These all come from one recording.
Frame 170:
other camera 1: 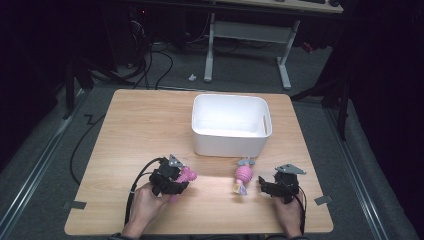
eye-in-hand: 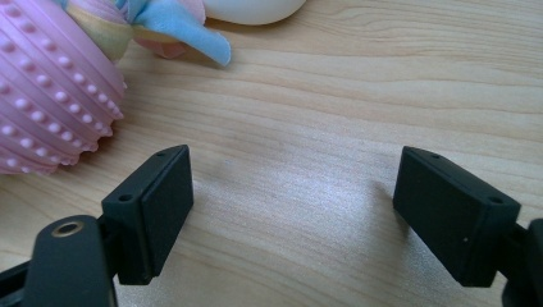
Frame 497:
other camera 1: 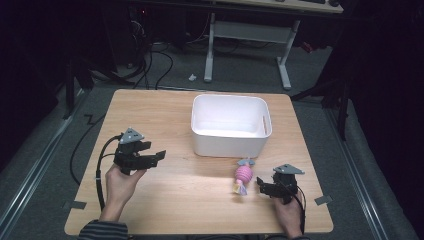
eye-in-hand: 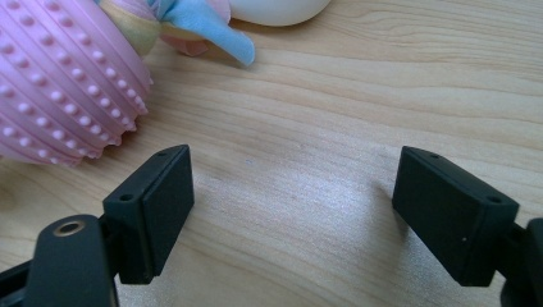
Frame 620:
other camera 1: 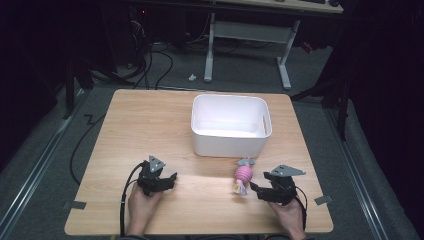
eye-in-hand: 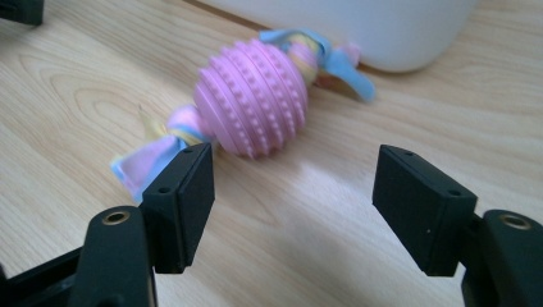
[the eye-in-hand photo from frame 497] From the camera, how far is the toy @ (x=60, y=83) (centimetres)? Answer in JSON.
{"value_cm": 7.3}
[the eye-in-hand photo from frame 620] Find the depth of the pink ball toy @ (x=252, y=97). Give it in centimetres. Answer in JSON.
{"value_cm": 12.0}
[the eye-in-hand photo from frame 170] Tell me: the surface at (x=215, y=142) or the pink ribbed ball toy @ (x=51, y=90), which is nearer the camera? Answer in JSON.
{"value": "pink ribbed ball toy @ (x=51, y=90)"}
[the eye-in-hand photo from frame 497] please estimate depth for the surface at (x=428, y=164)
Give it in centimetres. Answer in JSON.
{"value_cm": 7.4}
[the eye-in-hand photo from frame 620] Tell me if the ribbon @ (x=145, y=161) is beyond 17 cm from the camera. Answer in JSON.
{"value": false}
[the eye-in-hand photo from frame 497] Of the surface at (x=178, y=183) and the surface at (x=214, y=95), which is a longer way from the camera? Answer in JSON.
{"value": "surface at (x=214, y=95)"}
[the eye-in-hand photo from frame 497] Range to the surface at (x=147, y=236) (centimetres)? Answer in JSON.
{"value_cm": 6.3}
